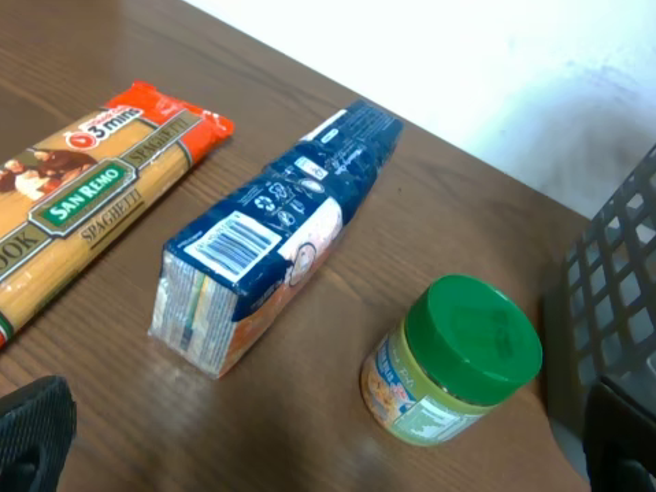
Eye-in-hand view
Were the jar exchanged with an item placed at the very middle of the picture, in which direction, left or right, would the item be carried? right
When adding a border on one side to centre the jar, which side gets the border, left or right? right
